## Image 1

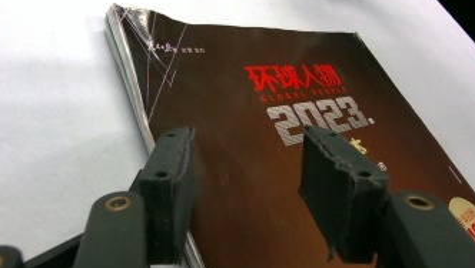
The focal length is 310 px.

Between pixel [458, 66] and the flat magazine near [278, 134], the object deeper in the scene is pixel [458, 66].
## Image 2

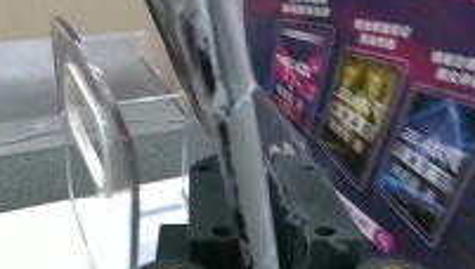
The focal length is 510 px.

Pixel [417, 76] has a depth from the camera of 236 mm.
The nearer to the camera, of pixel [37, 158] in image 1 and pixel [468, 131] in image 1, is pixel [37, 158] in image 1.
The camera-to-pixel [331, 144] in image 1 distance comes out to 89 mm.
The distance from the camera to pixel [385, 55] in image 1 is 290 mm.
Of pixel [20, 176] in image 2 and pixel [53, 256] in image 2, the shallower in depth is pixel [53, 256] in image 2.
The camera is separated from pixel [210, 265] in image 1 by 105 mm.
